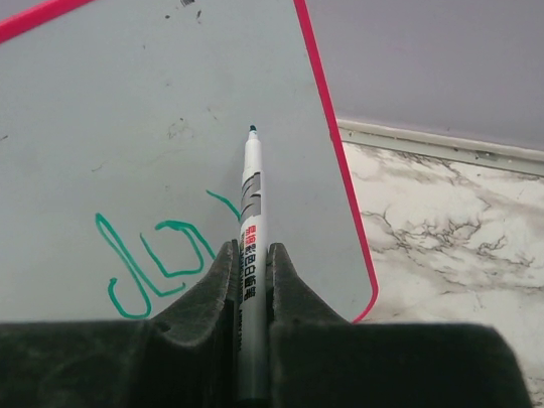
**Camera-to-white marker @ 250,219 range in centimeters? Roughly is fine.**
15

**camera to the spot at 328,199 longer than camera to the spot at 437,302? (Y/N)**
N

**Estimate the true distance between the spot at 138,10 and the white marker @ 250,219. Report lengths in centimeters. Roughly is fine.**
9

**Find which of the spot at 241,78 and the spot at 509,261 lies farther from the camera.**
spot at 509,261

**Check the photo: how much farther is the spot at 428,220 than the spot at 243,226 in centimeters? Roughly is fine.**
26

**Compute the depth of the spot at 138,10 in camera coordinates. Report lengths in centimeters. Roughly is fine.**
16

